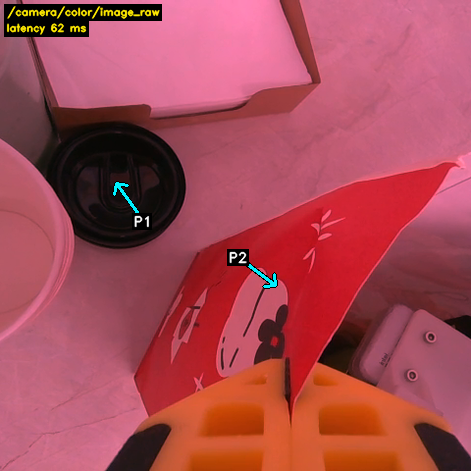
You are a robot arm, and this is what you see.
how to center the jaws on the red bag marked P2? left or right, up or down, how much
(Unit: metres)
0.005 m to the left; 0.005 m up
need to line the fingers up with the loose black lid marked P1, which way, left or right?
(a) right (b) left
b
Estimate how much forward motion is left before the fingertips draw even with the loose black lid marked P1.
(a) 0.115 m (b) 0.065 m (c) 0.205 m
c
